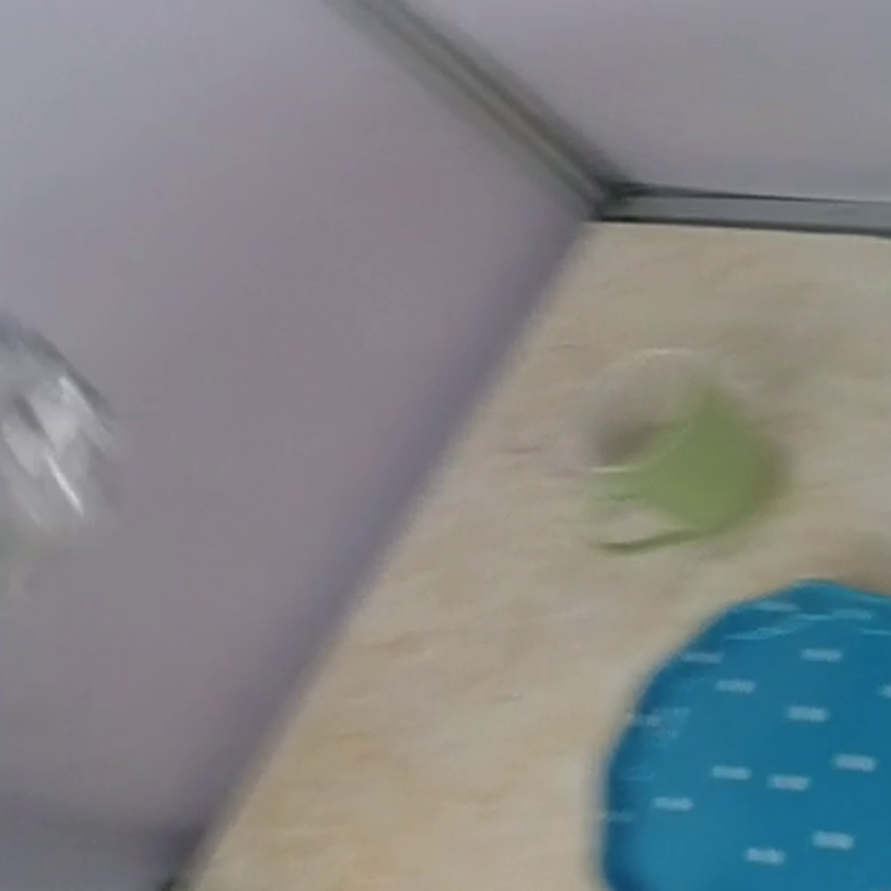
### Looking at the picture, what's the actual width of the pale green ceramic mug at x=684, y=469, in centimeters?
11.1 cm or so.

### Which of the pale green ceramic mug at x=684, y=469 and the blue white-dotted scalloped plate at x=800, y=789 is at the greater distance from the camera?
The pale green ceramic mug, I'd say.

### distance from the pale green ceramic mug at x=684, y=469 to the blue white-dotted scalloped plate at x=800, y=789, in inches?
Looks like 7.8 in.

